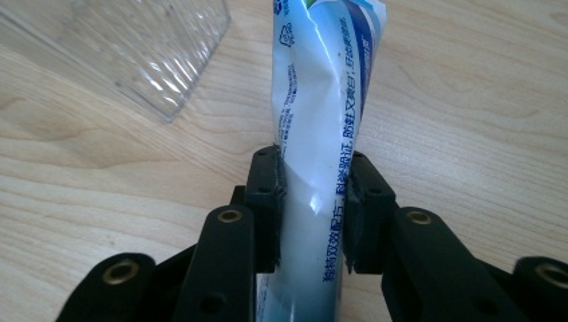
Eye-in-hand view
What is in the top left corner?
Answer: It is a clear plastic container with a ridged surface.
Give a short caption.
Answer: A black gripper holds a white and blue toothpaste tube above a light wood-grain surface.
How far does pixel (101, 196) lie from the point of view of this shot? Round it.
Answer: ~16 centimetres
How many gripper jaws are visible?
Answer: Two gripper jaws are visible.
